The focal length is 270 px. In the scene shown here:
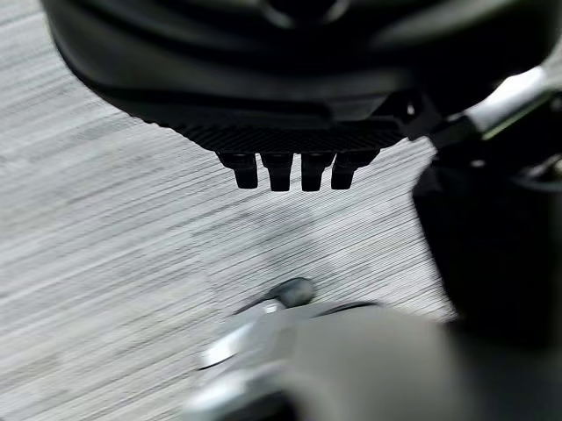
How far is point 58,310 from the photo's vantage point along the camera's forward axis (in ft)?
1.81

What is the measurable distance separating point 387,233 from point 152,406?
0.64 metres

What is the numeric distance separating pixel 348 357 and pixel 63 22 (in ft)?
0.41

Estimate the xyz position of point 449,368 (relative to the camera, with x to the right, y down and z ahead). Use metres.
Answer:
(0.051, 0.049, 0.088)

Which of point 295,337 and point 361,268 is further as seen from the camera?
point 361,268

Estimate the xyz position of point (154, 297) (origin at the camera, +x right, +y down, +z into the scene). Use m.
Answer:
(-0.297, 0.165, 0.571)

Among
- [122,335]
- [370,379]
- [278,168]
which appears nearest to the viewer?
[370,379]

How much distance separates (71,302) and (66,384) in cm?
16.7

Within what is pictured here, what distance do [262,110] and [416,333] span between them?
0.10 meters

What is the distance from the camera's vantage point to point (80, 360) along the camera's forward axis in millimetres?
546

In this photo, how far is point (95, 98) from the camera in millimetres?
616

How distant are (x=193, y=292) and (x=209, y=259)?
3.07 inches

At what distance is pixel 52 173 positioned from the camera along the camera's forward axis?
58.0 centimetres

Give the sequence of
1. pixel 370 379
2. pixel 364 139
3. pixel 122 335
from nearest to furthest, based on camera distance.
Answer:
pixel 364 139
pixel 370 379
pixel 122 335

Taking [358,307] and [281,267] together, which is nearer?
[358,307]

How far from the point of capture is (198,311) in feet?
1.89

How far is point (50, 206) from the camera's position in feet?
1.88

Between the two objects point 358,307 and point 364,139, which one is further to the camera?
point 358,307

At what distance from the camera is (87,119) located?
1.990 ft

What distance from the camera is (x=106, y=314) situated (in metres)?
0.56

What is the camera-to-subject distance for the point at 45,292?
55.2 centimetres

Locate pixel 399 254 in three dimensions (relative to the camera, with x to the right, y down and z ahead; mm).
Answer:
(255, 81, 638)

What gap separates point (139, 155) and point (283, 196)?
34.0cm
